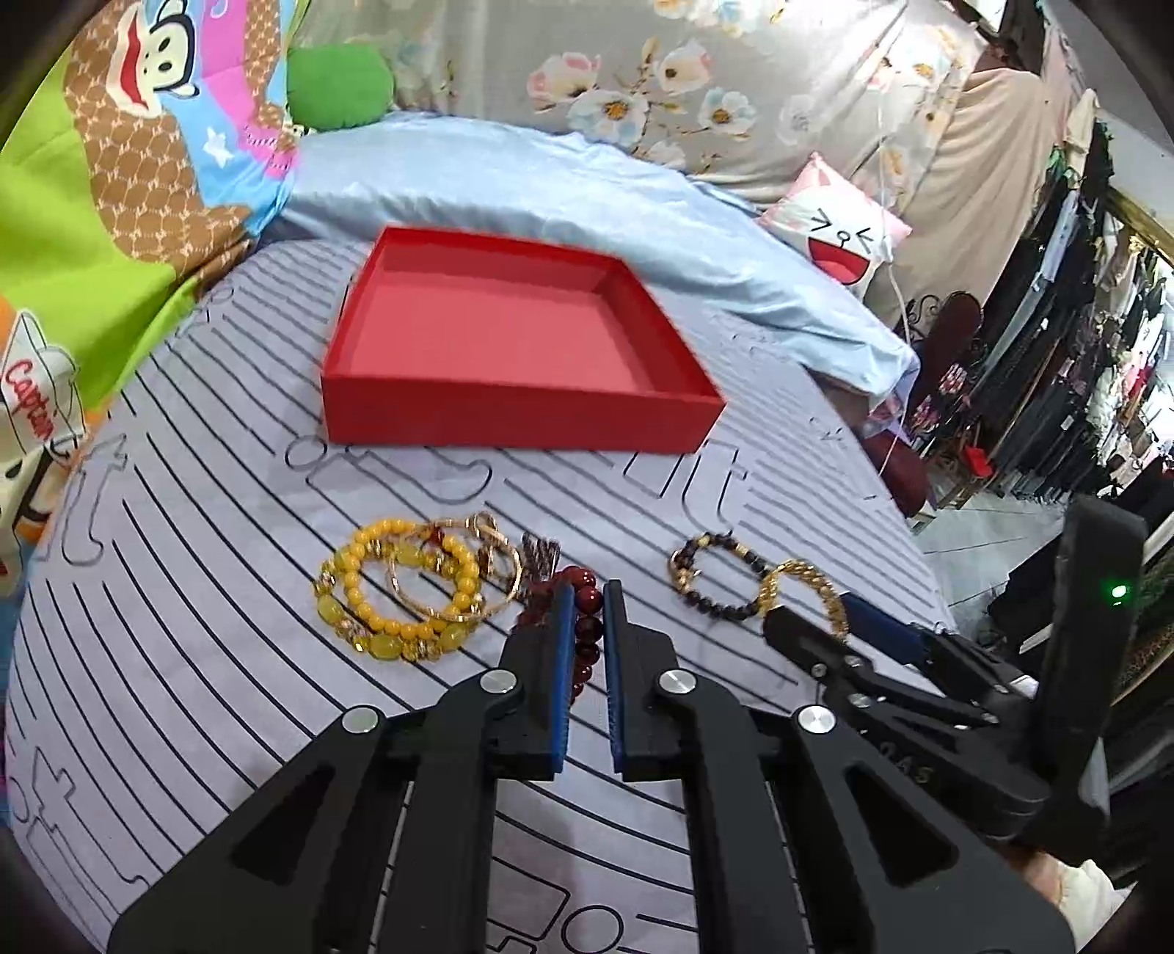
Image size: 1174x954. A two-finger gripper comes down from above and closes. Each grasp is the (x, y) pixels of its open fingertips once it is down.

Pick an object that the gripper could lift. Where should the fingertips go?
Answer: [[328, 310], [390, 315]]

